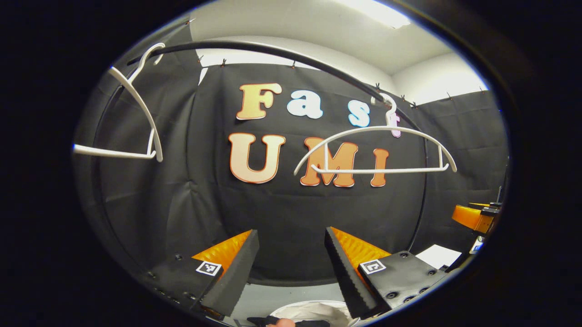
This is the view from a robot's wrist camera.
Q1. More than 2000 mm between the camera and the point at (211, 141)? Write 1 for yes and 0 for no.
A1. 0

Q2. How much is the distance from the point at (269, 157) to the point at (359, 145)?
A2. Roughly 588 mm.

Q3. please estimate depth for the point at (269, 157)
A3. Roughly 831 mm.

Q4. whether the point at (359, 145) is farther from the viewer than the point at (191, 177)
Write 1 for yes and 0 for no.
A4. 1

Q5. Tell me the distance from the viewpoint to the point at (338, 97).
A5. Roughly 908 mm.

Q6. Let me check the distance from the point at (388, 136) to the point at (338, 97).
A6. Roughly 496 mm.

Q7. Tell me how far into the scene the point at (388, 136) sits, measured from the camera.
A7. Roughly 884 mm.

